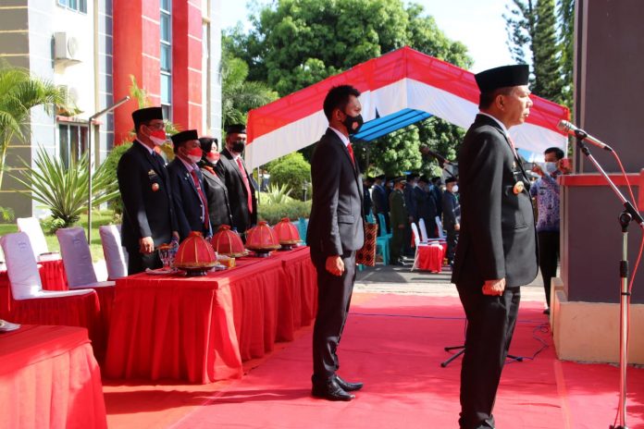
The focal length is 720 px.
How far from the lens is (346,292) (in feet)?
14.0

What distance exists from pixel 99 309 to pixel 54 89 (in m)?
6.10

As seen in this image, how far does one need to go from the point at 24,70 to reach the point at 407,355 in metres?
10.7

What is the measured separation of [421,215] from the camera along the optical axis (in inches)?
531

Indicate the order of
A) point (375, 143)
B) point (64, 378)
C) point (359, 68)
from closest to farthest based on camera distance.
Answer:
point (64, 378) → point (359, 68) → point (375, 143)

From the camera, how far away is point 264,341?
542cm

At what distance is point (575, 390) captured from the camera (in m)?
4.55

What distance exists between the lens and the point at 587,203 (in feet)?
17.4

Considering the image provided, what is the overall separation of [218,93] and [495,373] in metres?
22.2

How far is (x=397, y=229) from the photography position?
1253cm

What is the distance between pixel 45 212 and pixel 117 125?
4.04 meters

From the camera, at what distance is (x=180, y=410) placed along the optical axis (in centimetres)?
402

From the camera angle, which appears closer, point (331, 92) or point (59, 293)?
point (331, 92)

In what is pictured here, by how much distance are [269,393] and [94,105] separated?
44.8 ft

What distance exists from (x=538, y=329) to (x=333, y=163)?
3.33 meters

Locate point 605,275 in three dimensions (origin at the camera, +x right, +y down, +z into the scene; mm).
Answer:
(2073, 443, 5289)

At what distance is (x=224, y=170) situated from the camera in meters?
6.54

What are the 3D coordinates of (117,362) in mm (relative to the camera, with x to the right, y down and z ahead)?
(-1287, 937, 4566)

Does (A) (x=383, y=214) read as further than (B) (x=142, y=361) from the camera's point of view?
Yes

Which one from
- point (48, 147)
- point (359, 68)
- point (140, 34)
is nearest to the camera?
point (359, 68)

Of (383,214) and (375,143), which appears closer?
(383,214)

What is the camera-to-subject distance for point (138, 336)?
4.55 metres

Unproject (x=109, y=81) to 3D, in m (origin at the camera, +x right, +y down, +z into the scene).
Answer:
(-5.04, -3.15, 17.19)
